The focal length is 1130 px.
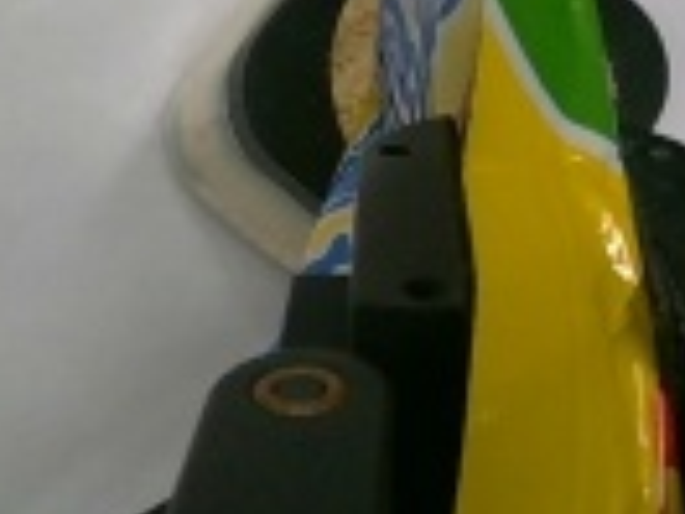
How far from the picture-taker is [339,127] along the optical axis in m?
0.20

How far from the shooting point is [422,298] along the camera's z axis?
86mm

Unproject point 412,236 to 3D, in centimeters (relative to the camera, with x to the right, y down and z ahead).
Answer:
(0.6, -0.2, 9.1)

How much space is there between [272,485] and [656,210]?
44 mm

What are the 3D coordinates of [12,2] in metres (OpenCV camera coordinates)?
(-0.075, -0.059, 0.262)

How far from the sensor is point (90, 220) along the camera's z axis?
0.27m

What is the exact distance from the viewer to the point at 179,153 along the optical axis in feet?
0.90

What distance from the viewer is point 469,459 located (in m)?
0.08

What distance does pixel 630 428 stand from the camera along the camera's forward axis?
0.08 meters

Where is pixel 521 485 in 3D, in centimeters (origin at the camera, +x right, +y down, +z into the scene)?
(1.2, 1.6, 7.8)

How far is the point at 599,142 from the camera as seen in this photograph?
0.09 meters

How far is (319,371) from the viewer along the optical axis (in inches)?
3.12

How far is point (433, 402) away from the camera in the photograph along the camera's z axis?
84 mm
